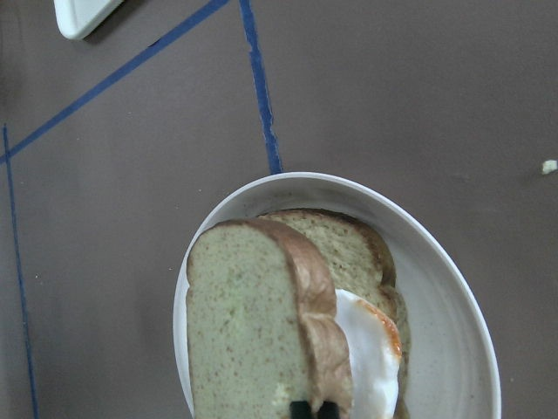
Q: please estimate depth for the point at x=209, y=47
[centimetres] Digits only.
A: 29.7
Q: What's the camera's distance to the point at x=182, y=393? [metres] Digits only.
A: 0.323
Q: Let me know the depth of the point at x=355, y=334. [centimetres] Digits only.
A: 16.3
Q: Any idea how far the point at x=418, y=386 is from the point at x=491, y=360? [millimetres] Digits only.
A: 43
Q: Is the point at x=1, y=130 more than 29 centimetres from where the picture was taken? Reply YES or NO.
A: YES
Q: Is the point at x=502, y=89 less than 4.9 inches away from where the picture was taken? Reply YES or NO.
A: NO
